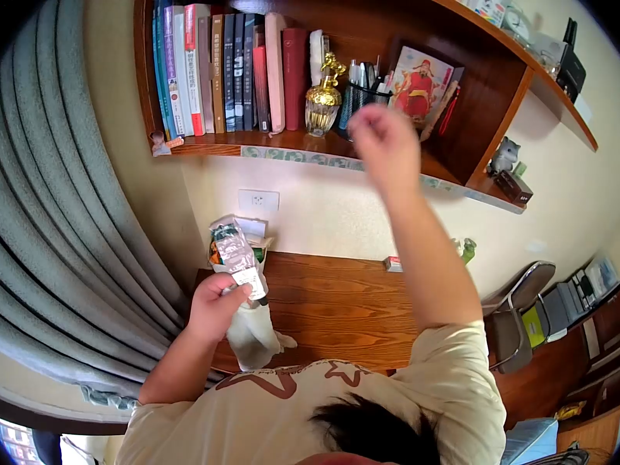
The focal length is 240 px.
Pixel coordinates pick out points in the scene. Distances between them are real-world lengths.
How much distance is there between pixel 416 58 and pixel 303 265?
30.47 inches

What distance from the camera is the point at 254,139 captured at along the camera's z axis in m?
0.39

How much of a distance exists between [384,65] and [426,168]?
25.8cm

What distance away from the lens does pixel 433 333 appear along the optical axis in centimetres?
27.7

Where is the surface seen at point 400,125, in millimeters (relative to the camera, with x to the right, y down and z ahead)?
(104, -126, 242)

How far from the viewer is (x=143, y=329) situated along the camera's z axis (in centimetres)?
42.9

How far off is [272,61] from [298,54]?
51 mm

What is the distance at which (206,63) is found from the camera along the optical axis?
26.3cm

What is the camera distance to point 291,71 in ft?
1.02

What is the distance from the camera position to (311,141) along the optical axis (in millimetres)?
401

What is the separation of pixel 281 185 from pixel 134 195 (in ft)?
1.40

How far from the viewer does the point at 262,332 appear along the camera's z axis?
36.9cm

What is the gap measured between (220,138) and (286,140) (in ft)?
0.39

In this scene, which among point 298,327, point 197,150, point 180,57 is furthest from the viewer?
point 298,327

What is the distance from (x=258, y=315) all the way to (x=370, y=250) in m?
0.60

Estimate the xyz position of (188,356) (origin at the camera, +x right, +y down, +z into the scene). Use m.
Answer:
(-0.171, 0.171, 0.267)

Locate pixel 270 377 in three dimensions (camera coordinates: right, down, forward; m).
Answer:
(-0.061, 0.219, 0.309)

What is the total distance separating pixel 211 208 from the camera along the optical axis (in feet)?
2.40

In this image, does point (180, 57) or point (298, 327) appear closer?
point (180, 57)

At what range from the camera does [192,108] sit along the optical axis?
314mm

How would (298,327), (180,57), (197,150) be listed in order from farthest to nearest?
(298,327)
(197,150)
(180,57)

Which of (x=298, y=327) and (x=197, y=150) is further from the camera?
(x=298, y=327)
